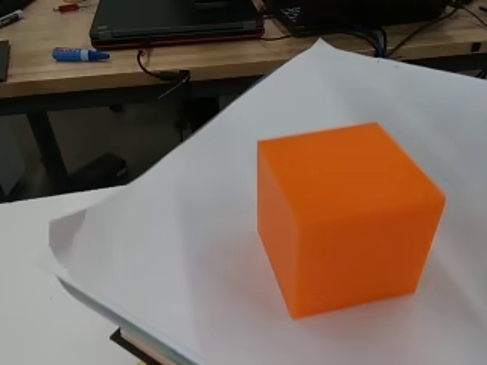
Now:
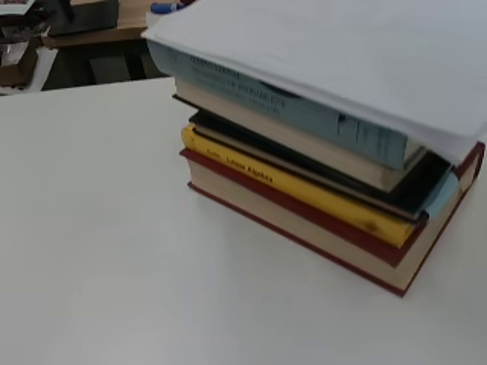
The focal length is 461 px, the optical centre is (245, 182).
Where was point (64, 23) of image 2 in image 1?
out of view
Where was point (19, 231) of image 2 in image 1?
out of view
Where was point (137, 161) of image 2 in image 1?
out of view
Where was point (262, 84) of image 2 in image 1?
out of view
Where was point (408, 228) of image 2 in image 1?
out of view
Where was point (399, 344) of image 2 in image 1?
out of view
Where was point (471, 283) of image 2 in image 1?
out of view
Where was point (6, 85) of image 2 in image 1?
out of view
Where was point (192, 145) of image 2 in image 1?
out of view
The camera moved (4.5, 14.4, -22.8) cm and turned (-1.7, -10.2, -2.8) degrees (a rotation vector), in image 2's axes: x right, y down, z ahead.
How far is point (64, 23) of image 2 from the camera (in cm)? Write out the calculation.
Same point in image 1: out of view, so can't triangulate
Estimated depth ≈ 118.2 cm
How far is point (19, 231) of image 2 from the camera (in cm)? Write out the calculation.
Same point in image 1: out of view, so can't triangulate
Estimated depth ≈ 47.3 cm
